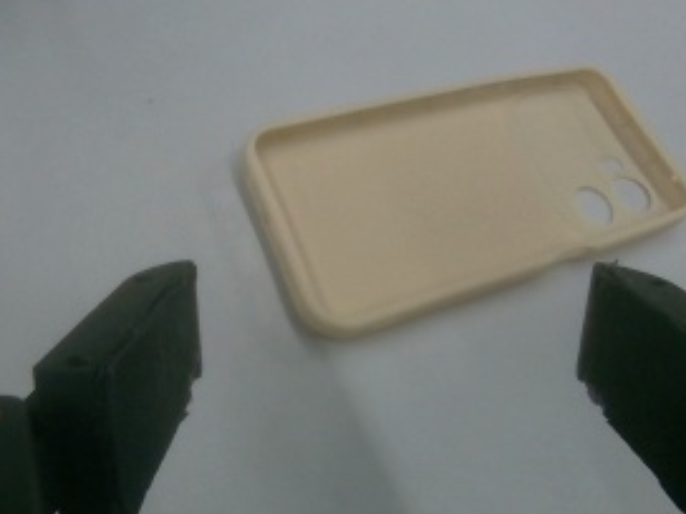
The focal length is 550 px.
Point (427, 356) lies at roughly 0.179 metres from the camera.
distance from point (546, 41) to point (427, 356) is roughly 0.173 metres
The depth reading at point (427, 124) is 0.223 metres.
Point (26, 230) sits 0.171 metres from the camera.
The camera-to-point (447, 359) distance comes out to 0.180 metres.
